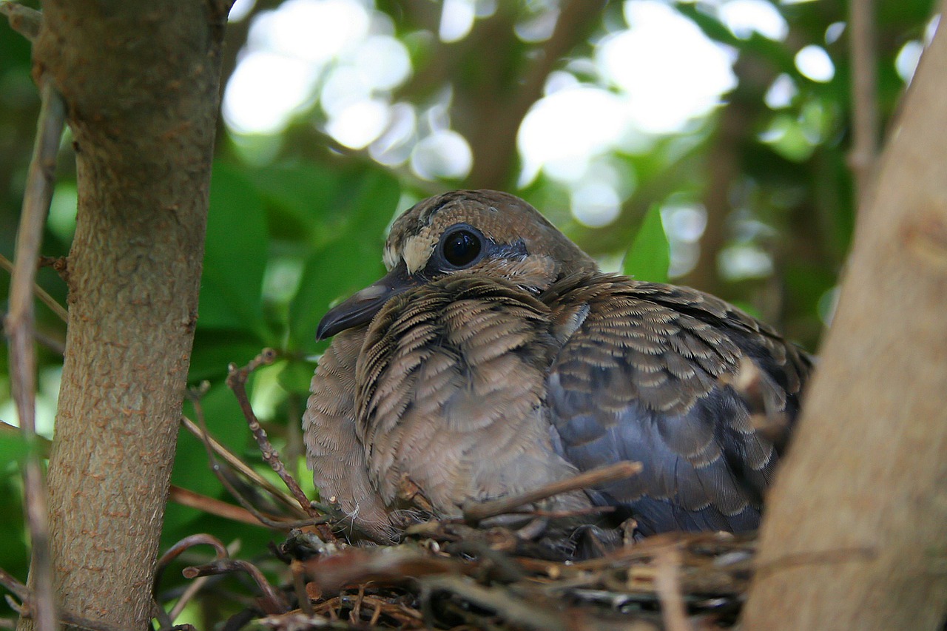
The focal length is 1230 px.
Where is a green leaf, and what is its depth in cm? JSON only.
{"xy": [345, 257], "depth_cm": 37.7}
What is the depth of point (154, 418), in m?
0.273
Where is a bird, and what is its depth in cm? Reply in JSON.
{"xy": [538, 383], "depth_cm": 30.7}
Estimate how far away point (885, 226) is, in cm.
22.4
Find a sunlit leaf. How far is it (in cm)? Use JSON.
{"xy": [234, 255], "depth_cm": 37.1}
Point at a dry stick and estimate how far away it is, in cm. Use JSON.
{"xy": [551, 491], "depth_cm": 26.6}
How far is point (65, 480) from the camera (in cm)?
27.0
